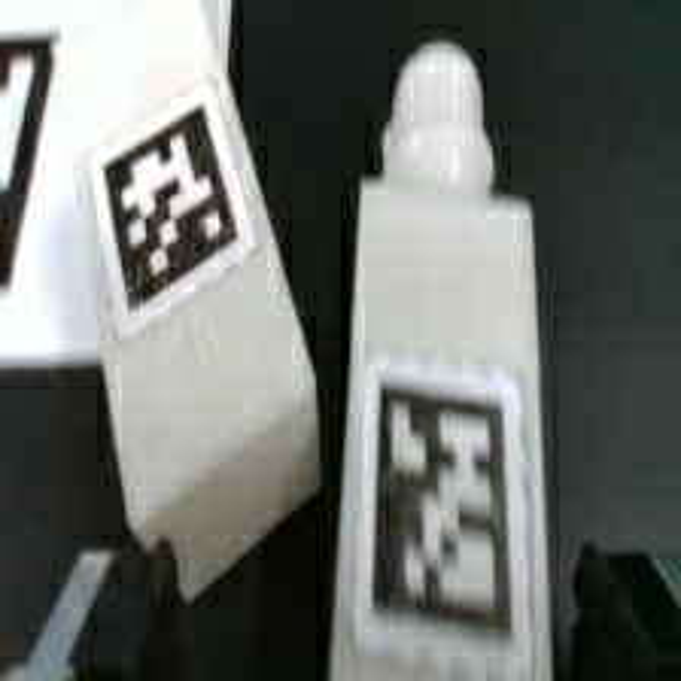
nearer item, the white leg at (x=442, y=366) vs pixel (x=560, y=305):
the white leg at (x=442, y=366)
farther target (pixel (x=56, y=92), pixel (x=615, y=515)):
pixel (x=56, y=92)
distance camera to pixel (x=135, y=460):
7.9 centimeters
pixel (x=494, y=570) camera distance:
6.7 centimeters
